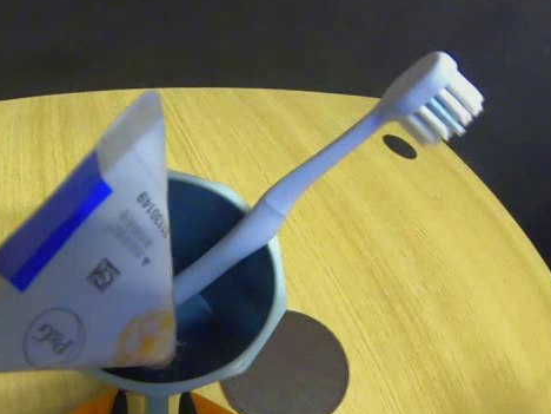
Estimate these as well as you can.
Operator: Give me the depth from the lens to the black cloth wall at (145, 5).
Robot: Depth: 29.0 cm.
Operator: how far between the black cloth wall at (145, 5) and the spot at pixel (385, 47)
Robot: Estimated: 31.0 cm.
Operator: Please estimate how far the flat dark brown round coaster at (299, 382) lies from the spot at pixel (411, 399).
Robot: Estimated: 9.2 cm.
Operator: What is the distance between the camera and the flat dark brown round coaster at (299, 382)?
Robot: Looks like 20.0 cm.
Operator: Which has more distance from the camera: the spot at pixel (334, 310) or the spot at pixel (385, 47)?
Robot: The spot at pixel (385, 47) lies farther out.
